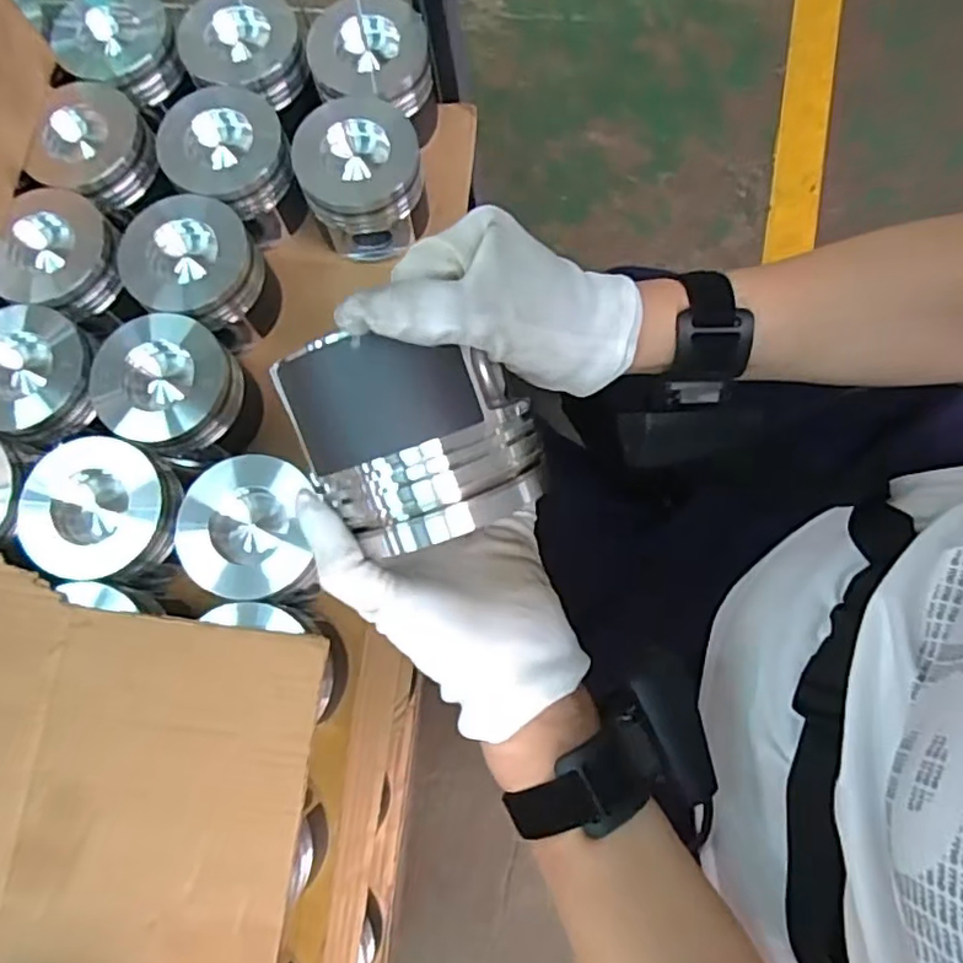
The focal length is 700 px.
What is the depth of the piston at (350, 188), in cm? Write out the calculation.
Opposite edges: (359, 97), (359, 261)
Actual span ≈ 15.7 cm
Span in pixels = 261 − 97 = 164 px
Distance from the camera = focal length × actual span / span in pixels = 700 × 15.7 / 164 = 67.0 cm
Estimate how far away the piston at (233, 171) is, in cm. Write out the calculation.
Opposite edges: (163, 118), (307, 212)
Actual span ≈ 16.3 cm
Span in pixels = √((307 − 163)² + (212 − 118)²) = 172 px
Distance from the camera = focal length × actual span / span in pixels = 700 × 16.3 / 172 = 66.3 cm
